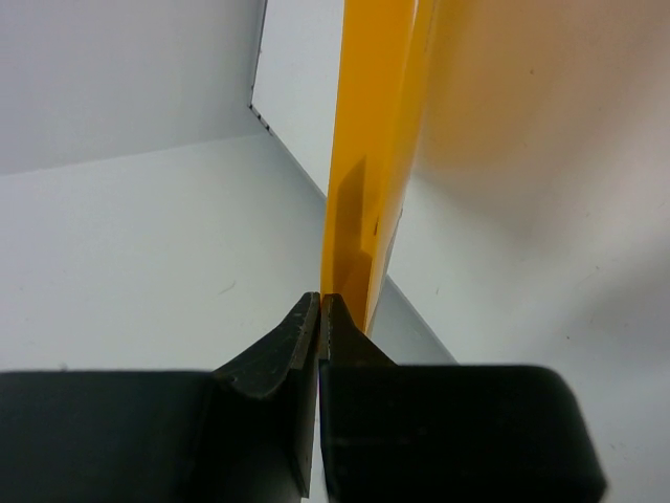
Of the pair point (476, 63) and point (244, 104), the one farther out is point (244, 104).
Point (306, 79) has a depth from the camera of 538 millimetres.
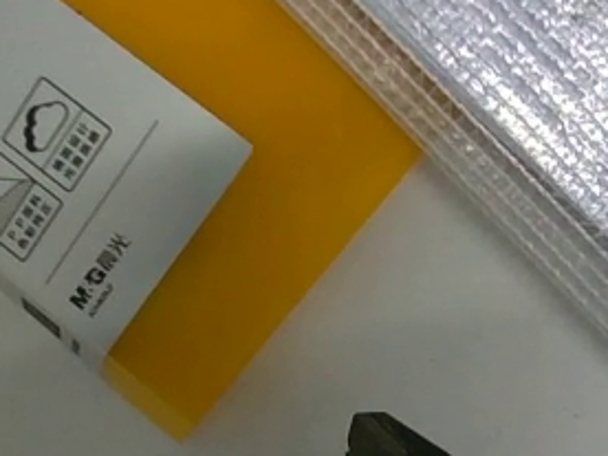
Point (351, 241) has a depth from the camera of 173 millimetres.
